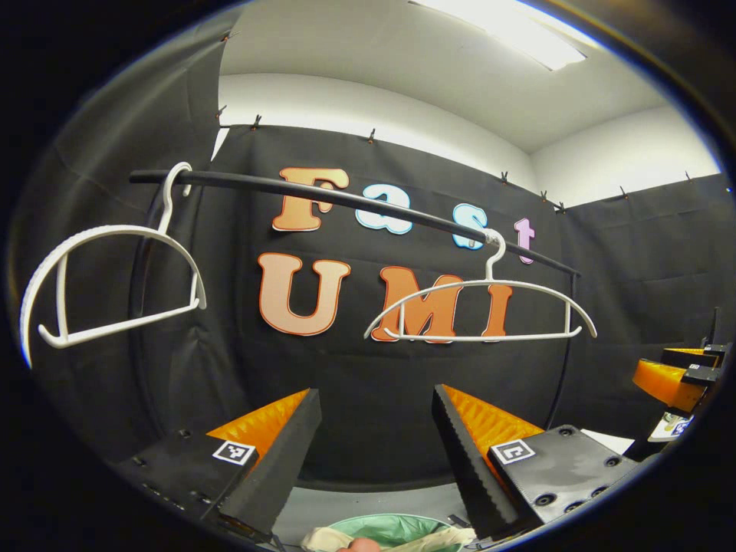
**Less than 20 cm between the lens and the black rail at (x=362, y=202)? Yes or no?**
No.

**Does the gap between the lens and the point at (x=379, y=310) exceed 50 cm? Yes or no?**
Yes.

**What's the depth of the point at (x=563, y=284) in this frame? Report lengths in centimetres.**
100.4 cm.

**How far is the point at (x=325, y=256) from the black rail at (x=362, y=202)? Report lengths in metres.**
0.614 m.

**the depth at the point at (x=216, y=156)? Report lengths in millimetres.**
799 mm.

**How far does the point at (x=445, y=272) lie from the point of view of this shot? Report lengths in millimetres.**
943 mm.

